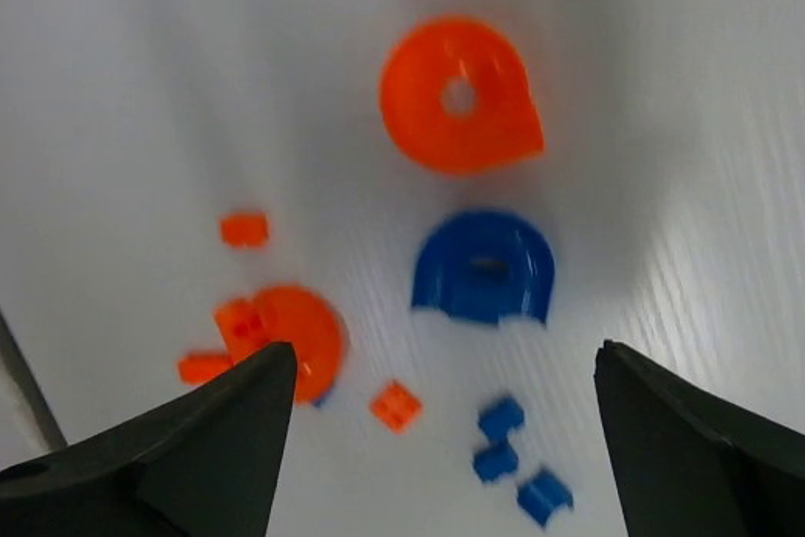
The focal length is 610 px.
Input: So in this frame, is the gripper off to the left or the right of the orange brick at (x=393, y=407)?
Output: Right
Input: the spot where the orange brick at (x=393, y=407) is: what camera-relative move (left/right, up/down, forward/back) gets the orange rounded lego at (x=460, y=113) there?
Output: 26 mm to the left; 107 mm down; 38 mm forward
